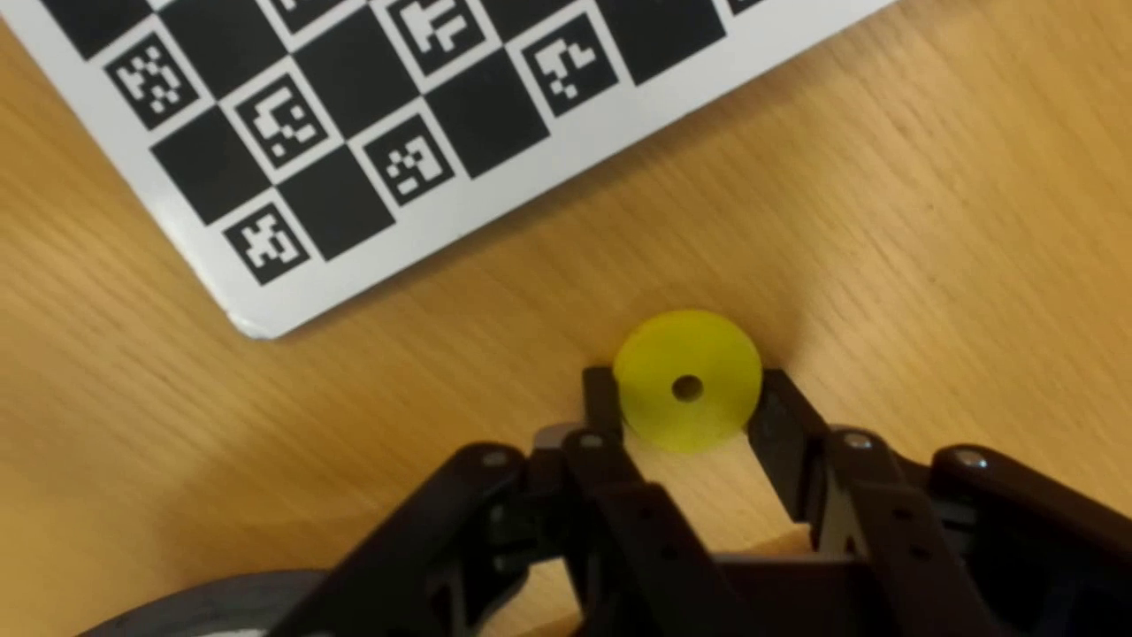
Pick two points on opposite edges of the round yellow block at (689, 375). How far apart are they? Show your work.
True span ≈ 3.6 cm
Endpoints: (675, 311), (705, 450)
Apparent span = sqrt((705 - 675)^2 + (450 - 311)^2) = 142 px
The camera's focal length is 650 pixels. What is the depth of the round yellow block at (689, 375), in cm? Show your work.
Depth = focal length * true span / apparent span = 650 * 3.6 / 142 = 16.5 cm
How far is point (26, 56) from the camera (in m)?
0.144
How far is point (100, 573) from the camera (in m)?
0.193
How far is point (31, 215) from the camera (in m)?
0.157
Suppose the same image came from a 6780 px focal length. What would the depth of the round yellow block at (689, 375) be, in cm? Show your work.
Depth = focal length * true span / apparent span = 6780 * 3.6 / 142 = 171.9 cm
